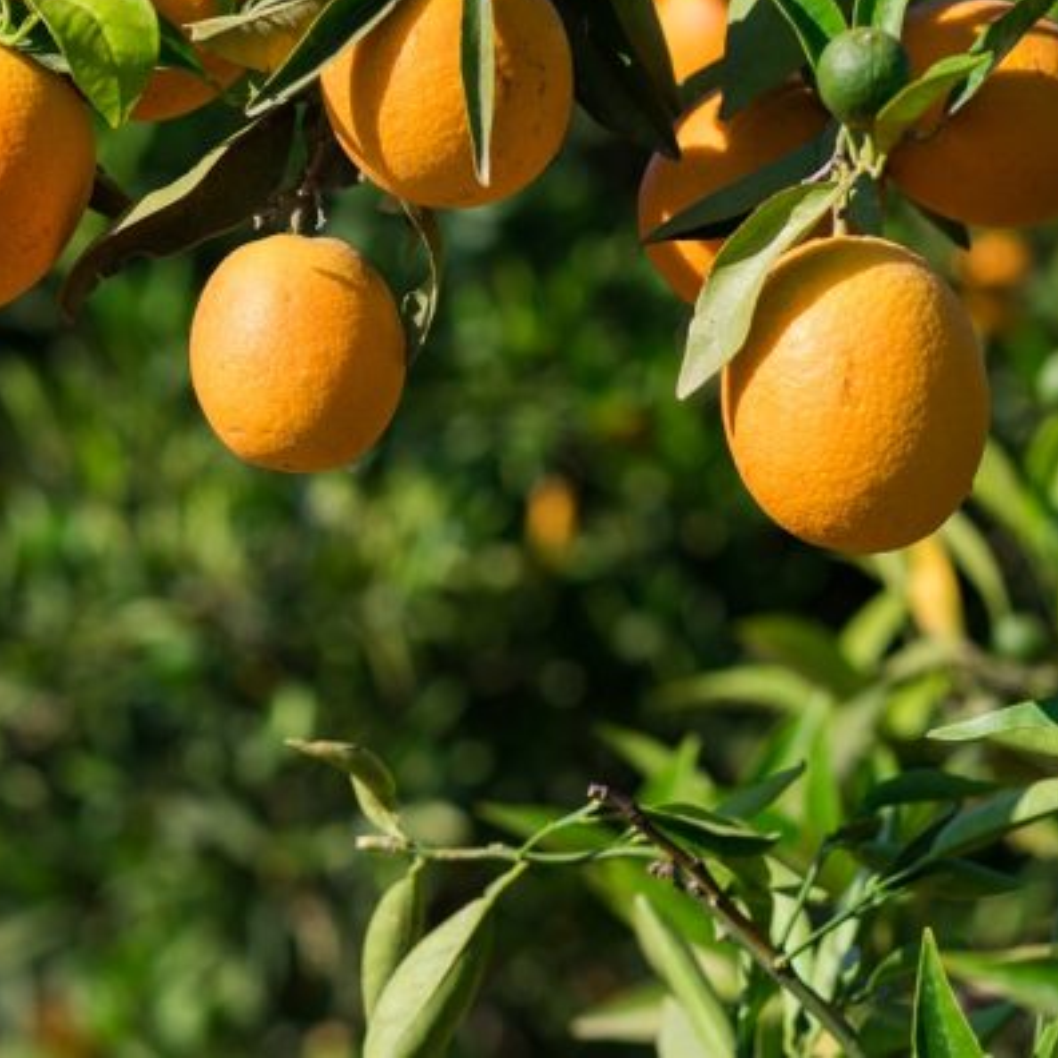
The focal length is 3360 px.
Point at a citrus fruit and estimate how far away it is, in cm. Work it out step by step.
Pixel: (856, 396)
Endpoints: (850, 236), (861, 551)
Apparent span = sqrt((861 - 850)^2 + (551 - 236)^2) = 315 px
Actual span: about 8.5 cm
Distance from the camera = focal length * actual span / apparent span = 3360 * 8.5 / 315 = 90.7 cm
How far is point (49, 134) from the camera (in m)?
0.95
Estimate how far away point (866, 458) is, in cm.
89.8
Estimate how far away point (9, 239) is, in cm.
95.5
